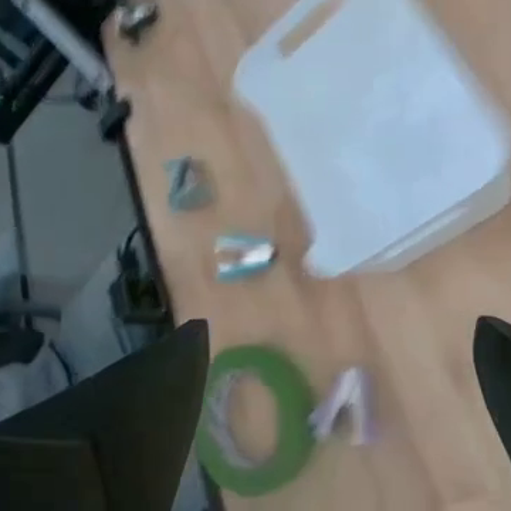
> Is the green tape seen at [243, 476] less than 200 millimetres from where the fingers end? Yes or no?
No.
